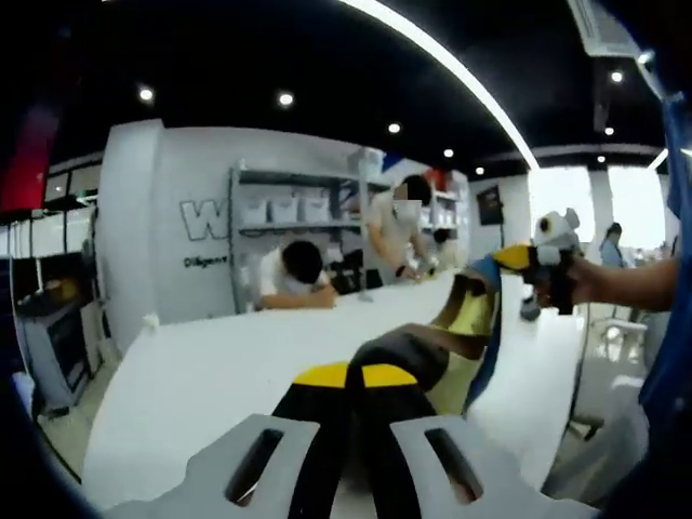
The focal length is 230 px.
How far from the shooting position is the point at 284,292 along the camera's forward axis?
1224 millimetres

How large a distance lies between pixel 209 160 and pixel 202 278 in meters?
1.47

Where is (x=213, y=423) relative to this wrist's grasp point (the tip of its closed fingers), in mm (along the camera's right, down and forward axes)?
(-272, 272, 185)

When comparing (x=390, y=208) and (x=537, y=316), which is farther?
(x=390, y=208)

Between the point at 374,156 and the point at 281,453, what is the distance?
10.717 feet

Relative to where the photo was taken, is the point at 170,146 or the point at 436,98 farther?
the point at 436,98

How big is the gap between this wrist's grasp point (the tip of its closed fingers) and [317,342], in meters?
0.66

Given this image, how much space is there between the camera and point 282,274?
1291 mm

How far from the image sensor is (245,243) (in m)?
2.57

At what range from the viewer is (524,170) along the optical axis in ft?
13.01

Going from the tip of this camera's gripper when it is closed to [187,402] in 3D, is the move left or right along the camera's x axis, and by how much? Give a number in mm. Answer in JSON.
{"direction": "left", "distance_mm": 371}

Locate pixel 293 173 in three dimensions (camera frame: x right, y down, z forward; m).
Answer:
(-0.637, -0.959, 2.342)

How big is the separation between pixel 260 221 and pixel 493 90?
135.15 inches

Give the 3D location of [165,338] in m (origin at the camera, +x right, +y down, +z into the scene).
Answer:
(-0.734, 0.308, 0.648)

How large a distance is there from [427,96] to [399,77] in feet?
2.08

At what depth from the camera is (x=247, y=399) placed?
410mm

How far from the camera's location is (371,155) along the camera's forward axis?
9.503ft

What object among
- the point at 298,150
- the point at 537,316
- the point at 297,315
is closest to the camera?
the point at 537,316

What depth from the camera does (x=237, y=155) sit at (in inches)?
97.89

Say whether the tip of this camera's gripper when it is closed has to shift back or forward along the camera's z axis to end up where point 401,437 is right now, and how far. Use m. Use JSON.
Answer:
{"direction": "back", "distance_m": 0.073}

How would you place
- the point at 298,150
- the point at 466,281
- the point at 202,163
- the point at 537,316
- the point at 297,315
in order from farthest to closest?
the point at 298,150, the point at 202,163, the point at 297,315, the point at 537,316, the point at 466,281

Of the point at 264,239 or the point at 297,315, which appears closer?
the point at 297,315

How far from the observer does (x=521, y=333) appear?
0.62m

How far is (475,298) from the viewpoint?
0.689 feet

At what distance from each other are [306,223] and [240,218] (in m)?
0.69

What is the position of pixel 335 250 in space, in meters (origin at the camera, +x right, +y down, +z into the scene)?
(-0.203, -0.137, 2.936)

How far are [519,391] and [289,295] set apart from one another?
1064 mm
